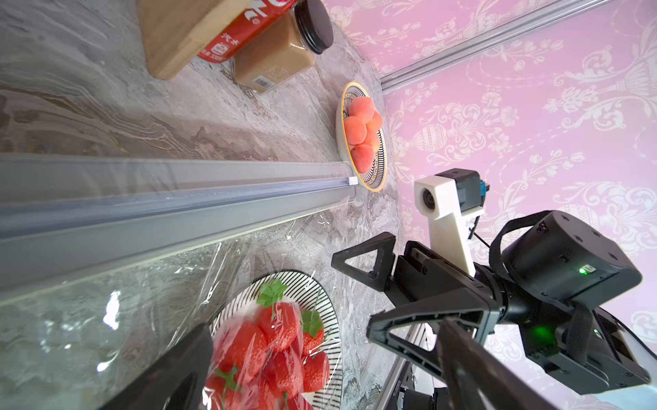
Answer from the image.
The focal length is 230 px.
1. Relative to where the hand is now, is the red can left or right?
Left
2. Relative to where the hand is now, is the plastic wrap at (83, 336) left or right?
Left
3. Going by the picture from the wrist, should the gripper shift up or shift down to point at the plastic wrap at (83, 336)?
Down
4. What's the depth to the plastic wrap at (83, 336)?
13.4 cm
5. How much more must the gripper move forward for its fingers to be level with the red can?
17.9 cm
